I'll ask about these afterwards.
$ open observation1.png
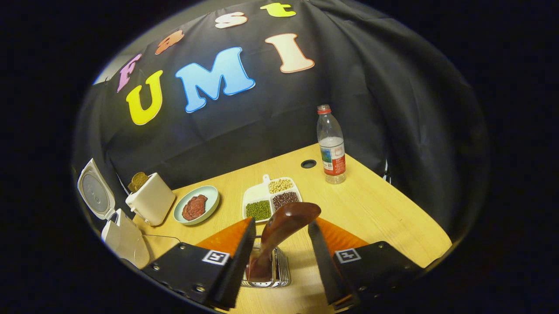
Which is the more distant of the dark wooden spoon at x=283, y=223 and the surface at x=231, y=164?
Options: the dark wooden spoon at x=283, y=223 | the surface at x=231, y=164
the surface at x=231, y=164
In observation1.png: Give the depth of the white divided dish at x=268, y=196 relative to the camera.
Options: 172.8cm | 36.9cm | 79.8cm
36.9cm
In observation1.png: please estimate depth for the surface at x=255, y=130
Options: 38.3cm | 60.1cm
60.1cm
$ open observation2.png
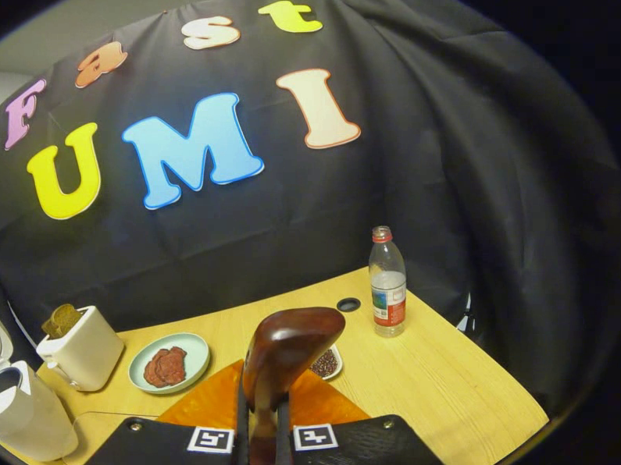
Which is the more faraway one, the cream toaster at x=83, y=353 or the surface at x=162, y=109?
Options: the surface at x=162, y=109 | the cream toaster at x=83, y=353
the surface at x=162, y=109
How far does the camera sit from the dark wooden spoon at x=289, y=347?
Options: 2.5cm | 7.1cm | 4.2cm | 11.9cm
7.1cm
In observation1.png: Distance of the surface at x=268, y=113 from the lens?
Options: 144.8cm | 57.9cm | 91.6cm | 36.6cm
57.9cm
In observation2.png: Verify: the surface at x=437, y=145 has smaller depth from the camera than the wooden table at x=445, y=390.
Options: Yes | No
No
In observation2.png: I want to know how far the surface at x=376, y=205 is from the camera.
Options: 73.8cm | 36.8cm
73.8cm
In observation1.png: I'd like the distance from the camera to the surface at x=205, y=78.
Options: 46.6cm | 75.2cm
46.6cm
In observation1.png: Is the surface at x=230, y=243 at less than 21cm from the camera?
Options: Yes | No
Yes
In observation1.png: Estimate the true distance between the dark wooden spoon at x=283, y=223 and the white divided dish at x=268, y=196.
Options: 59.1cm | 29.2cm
29.2cm
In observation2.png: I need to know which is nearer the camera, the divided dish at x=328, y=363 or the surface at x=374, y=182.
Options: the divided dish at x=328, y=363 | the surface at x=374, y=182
the divided dish at x=328, y=363
